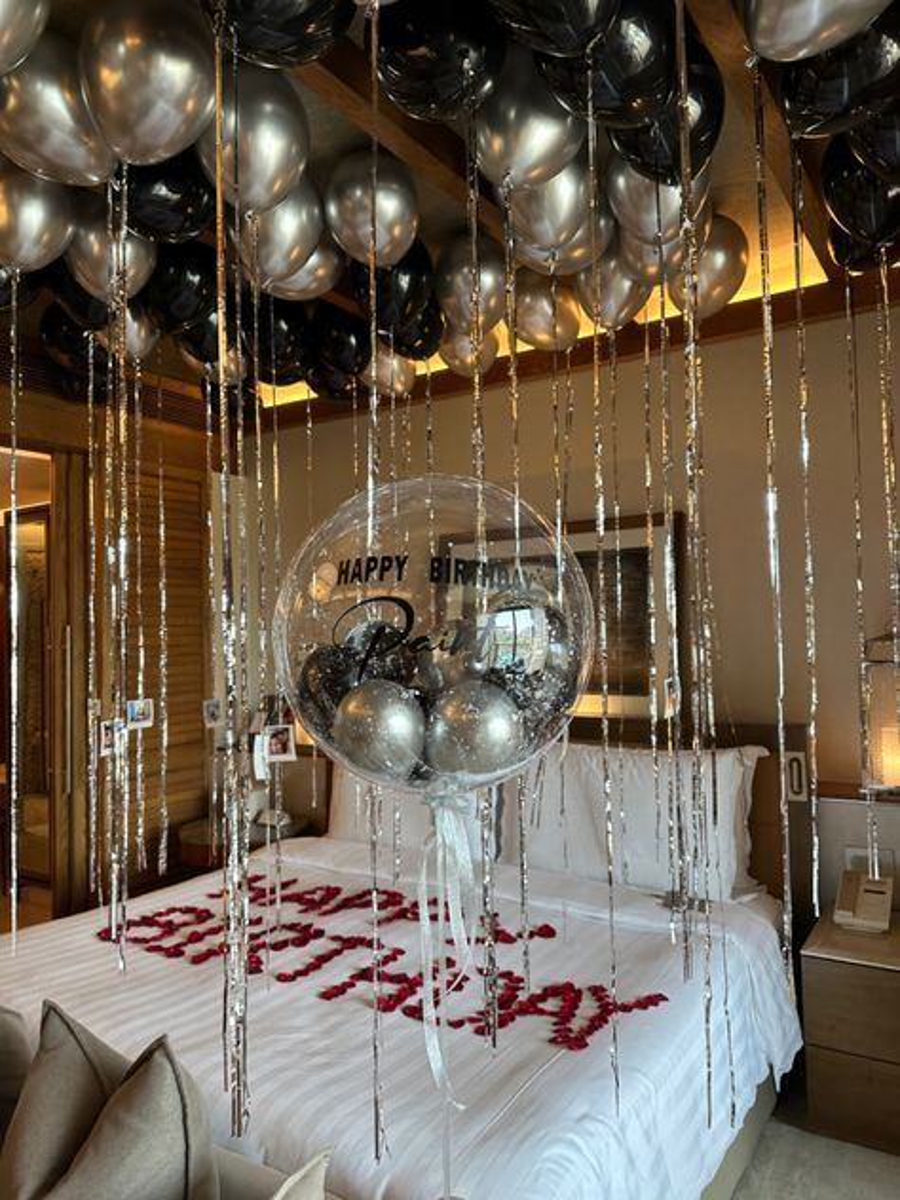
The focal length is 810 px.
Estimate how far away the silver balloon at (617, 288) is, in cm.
221.2
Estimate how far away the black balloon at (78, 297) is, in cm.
218.8
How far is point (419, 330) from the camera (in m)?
2.330
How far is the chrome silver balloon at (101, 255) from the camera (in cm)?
189.5
